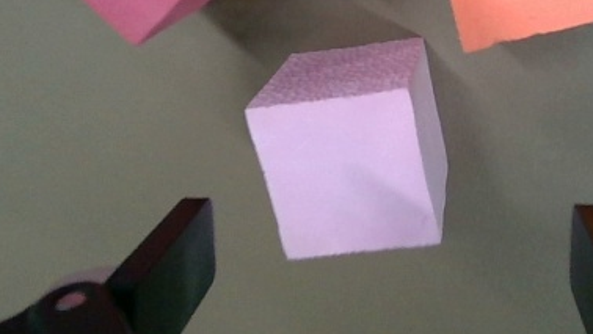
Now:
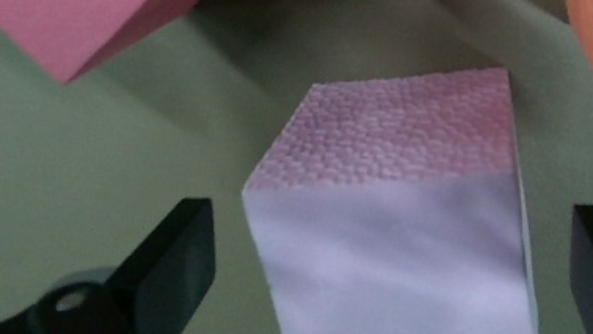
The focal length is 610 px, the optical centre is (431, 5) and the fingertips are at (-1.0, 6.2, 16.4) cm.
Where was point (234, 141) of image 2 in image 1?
[239, 95]
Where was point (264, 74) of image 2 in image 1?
[258, 48]
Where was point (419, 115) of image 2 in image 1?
[359, 66]
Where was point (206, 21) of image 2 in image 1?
[219, 13]
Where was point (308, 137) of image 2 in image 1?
[286, 81]
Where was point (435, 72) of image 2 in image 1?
[374, 42]
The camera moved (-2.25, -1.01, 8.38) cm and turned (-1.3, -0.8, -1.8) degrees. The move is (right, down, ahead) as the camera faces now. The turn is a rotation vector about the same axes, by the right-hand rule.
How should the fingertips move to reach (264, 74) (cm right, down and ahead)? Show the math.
Same point in image 1: (258, 48)
Lens distortion: small
Corrected for the turn = (258, 48) rotated by (1.3, 0.8, 1.8) degrees = (266, 29)
Parallax in y = 29 − 74 = -45 px
Pixels from centre = 29 − 5 = 24 px
Depth = (focal length × move down − pixels from centre × move ahead) / parallax = (610 × (-1.01) − 24 × 8.38) / (-45) = (-616.1 − 201.12) / (-45) = -817.22 / (-45) = 18.2 cm
Right of the camera = (x − centre x) × depth / focal length = (264 − 431) × 18.2 / 610 = -5.0 cm
Down from the camera = (y − centre y) × depth / focal length = (74 − 5) × 18.2 / 610 = 2.1 cm
From the fingertips = (right, down, depth) − fingertips = (-5.0, 2.1, 18.2) − (-1.0, 6.2, 16.4) = (-4.0, -4.1, 1.8) cm
Between the fingers? no
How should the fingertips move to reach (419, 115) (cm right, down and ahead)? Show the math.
Same point in image 1: (359, 66)
Lens distortion: small
Corrected for the turn = (359, 66) rotated by (1.3, 0.8, 1.8) degrees = (366, 50)
Parallax in y = 50 − 115 = -65 px
Pixels from centre = 50 − 5 = 45 px
Depth = (focal length × move down − pixels from centre × move ahead) / parallax = (610 × (-1.01) − 45 × 8.38) / (-65) = (-616.1 − 377.1) / (-65) = -993.2 / (-65) = 15.3 cm
Right of the camera = (x − centre x) × depth / focal length = (419 − 431) × 15.3 / 610 = -0.3 cm
Down from the camera = (y − centre y) × depth / focal length = (115 − 5) × 15.3 / 610 = 2.8 cm
From the fingertips = (right, down, depth) − fingertips = (-0.3, 2.8, 15.3) − (-1.0, 6.2, 16.4) = (0.7, -3.4, -1.1) cm
Between the fingers? no
